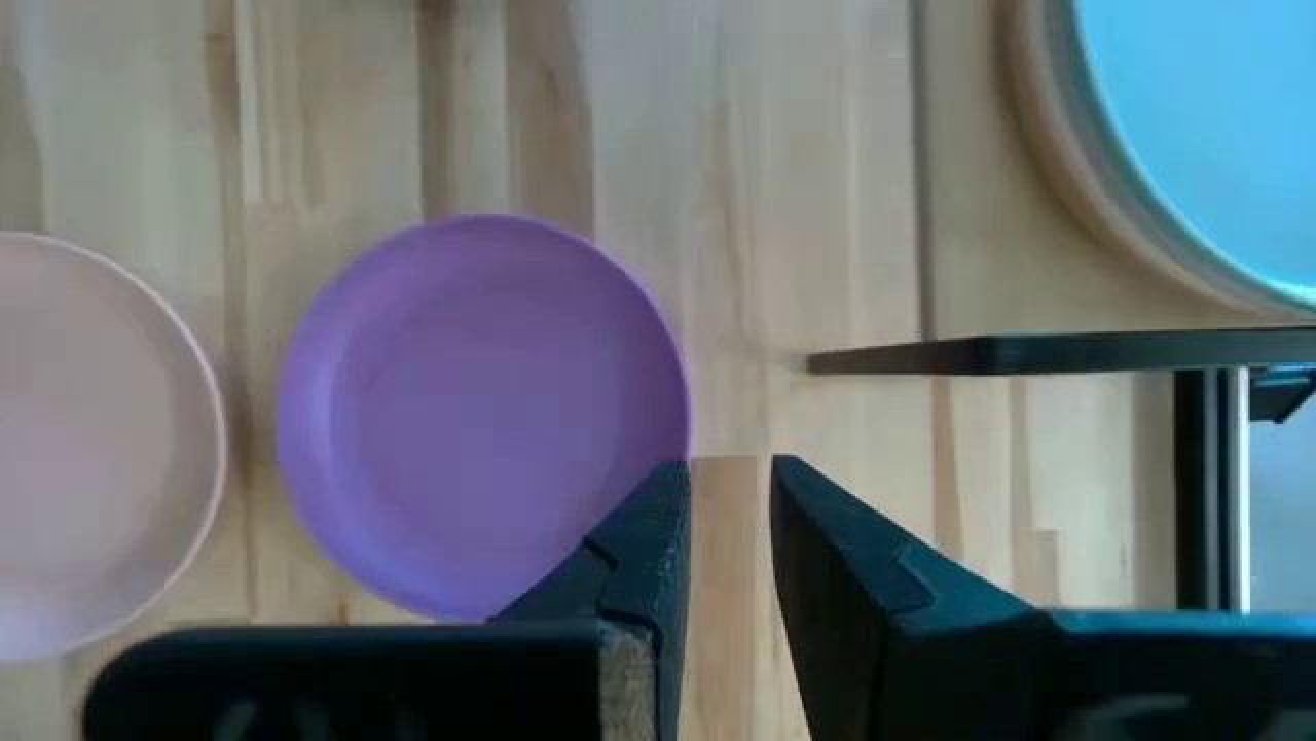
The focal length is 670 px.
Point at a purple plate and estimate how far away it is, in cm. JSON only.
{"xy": [484, 412], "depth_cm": 34.0}
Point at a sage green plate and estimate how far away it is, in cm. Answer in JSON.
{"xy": [1214, 124], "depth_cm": 19.2}
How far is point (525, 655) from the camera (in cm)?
3.5
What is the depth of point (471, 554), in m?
0.340
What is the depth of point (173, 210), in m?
0.329
